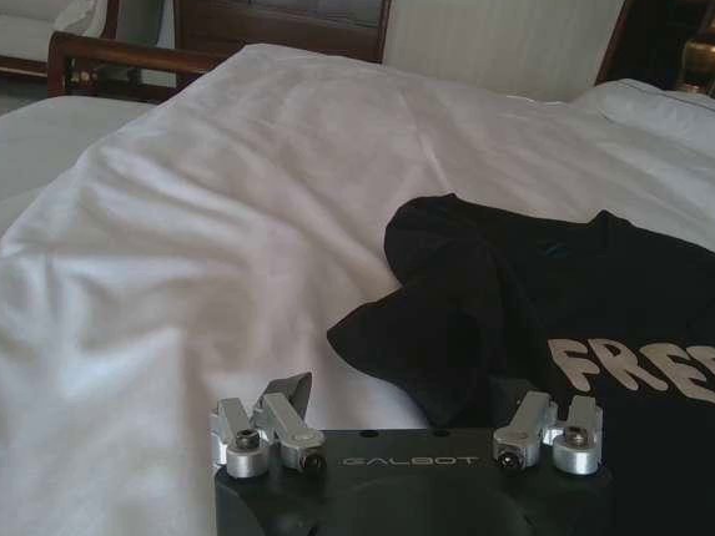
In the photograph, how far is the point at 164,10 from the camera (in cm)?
282.3

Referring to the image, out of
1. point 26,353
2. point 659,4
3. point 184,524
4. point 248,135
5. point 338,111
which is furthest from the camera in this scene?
point 659,4

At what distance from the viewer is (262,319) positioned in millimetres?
288

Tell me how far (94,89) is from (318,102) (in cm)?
223.9

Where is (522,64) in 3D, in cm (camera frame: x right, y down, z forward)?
(112.3, -139.0, 333.4)

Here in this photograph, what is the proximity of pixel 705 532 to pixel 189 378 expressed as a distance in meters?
0.241

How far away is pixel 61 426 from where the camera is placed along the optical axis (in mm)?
225

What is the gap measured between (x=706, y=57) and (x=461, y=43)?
1.532m

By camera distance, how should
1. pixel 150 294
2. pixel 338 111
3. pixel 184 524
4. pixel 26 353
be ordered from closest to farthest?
pixel 184 524 < pixel 26 353 < pixel 150 294 < pixel 338 111

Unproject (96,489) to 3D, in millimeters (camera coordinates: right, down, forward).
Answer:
(-98, 84, 186)

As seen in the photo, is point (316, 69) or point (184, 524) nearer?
point (184, 524)

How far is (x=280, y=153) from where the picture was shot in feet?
1.849

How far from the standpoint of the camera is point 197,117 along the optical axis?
0.678 meters

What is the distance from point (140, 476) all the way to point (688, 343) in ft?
1.168

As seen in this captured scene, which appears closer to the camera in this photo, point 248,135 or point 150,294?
point 150,294

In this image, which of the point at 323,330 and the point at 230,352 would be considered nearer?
the point at 230,352

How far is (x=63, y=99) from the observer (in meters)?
1.303

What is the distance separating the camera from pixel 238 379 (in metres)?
0.240

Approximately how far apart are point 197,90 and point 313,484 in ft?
2.913

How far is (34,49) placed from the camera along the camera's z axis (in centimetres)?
248.0

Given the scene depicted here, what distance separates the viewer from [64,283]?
0.296 m

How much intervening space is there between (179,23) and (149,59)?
155.9 centimetres

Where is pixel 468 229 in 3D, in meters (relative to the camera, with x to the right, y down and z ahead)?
(0.095, -0.032, 0.420)
